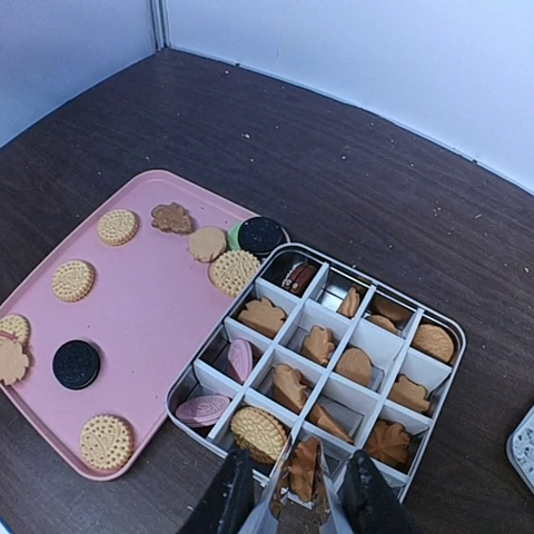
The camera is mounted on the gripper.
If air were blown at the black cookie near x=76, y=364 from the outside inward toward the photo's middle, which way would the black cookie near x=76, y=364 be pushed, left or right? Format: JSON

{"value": "right"}

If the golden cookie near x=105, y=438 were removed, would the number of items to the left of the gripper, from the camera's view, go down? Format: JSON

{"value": "yes"}

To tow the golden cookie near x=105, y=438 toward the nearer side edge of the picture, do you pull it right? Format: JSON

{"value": "no"}

